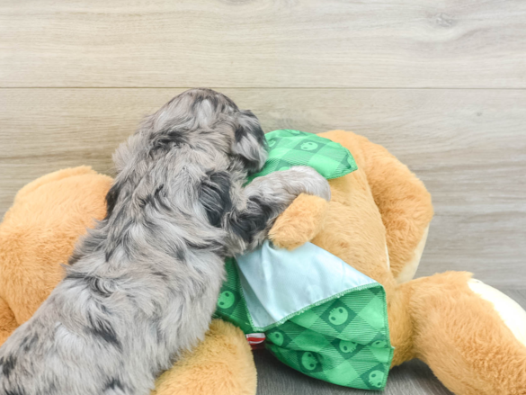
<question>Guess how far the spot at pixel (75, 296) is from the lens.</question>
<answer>It's 0.569 metres away.</answer>
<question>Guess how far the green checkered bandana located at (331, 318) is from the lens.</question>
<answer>It's 0.613 metres away.</answer>
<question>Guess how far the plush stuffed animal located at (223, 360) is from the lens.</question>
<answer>It's 0.605 metres away.</answer>
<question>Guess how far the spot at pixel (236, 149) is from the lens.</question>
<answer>It's 0.615 metres away.</answer>
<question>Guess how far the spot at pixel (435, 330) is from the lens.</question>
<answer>It's 0.636 metres away.</answer>
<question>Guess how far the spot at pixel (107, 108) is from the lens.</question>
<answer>It's 0.746 metres away.</answer>
